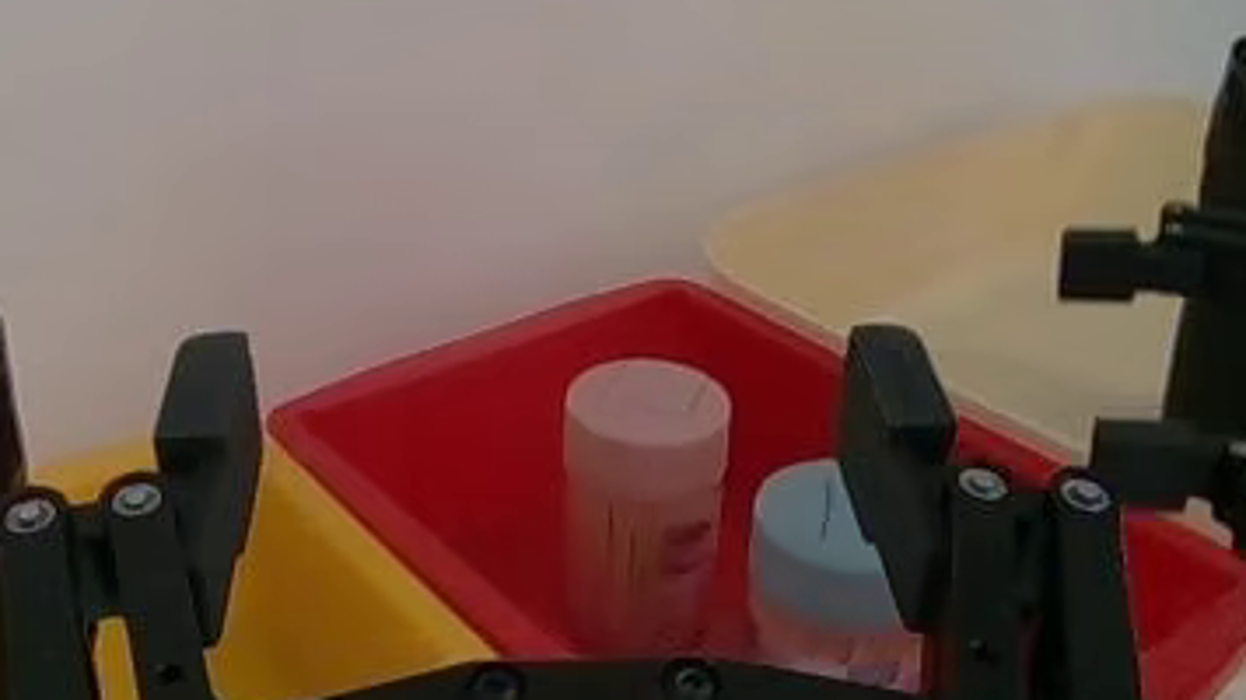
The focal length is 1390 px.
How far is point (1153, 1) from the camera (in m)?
0.801
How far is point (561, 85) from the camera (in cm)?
56.8
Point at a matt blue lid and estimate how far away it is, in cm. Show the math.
Location: (813, 565)
Opposite edges: (782, 469), (835, 628)
Span in the image = √((835 − 782)² + (628 − 469)²) = 168 px
Real span ≈ 4.5 cm
Distance from the camera = focal length × real span ÷ span in the image = 1390 × 4.5 ÷ 168 = 37.2 cm
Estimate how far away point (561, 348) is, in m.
0.489
